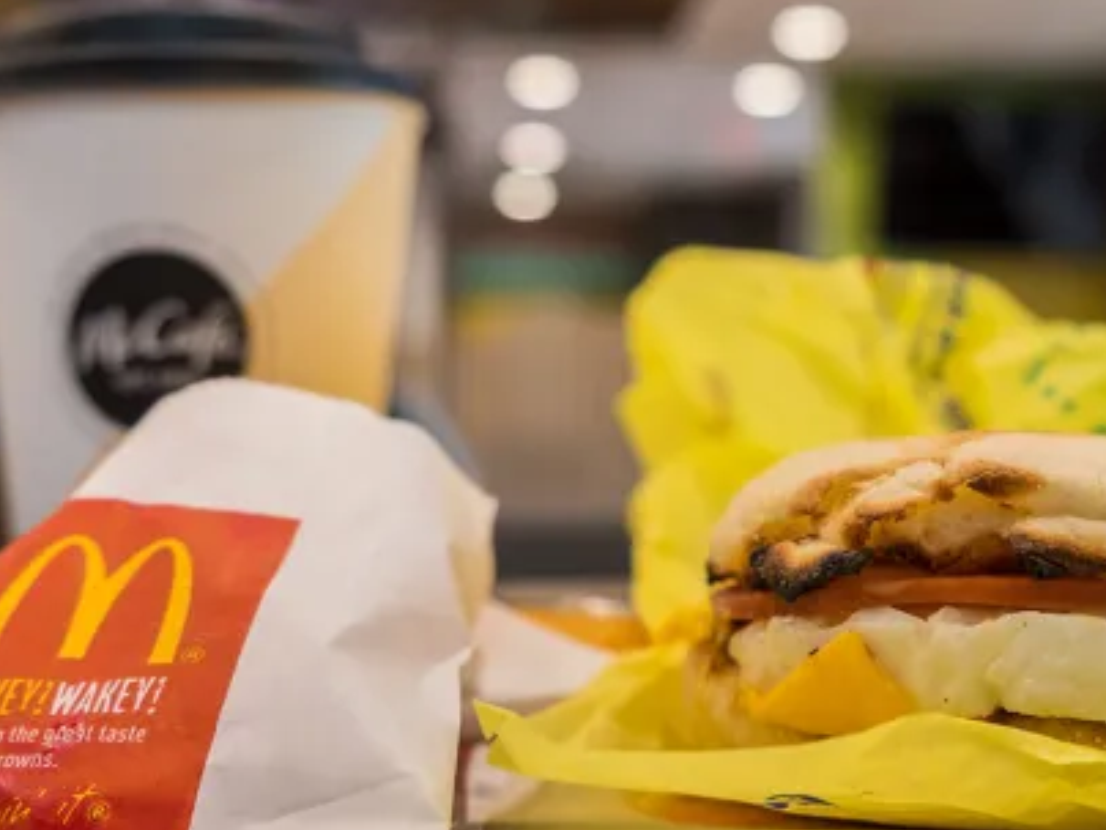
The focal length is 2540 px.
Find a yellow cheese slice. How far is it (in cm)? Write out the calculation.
Position in the image: (833, 691)
Endpoints: (746, 705), (902, 686)
Size in the image = √((902 − 746)² + (705 − 686)²) = 157 px
Physical size ≈ 2.4 cm
Depth = focal length × physical size ÷ size in the image = 2540 × 2.4 ÷ 157 = 38.8 cm
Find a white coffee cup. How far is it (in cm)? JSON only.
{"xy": [176, 220], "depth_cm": 47.9}
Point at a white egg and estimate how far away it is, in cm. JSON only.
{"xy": [1082, 664], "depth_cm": 37.4}
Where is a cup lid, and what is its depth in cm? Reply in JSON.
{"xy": [171, 50], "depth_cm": 47.3}
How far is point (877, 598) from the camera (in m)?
0.39
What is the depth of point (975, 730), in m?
0.37
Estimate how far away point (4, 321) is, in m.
0.49
